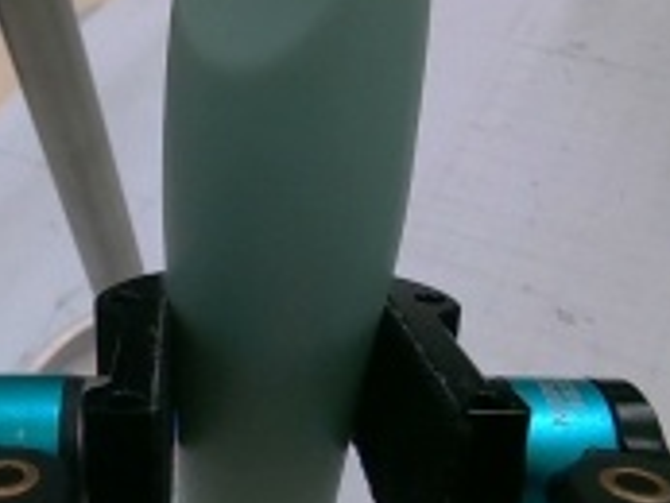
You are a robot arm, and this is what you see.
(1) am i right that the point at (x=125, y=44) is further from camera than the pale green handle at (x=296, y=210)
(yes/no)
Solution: Yes
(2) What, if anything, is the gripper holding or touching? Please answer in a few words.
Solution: A smooth, greyish-green elongated object
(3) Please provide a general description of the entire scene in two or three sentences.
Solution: A black gripper with bright blue cylindrical parts on either side grasps a smooth, greyish-green elongated object in the centre of the view. Behind it lies a pale, lightly marked surface, and a grey, rod-like object extends diagonally on the left.
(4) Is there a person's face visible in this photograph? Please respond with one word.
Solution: No
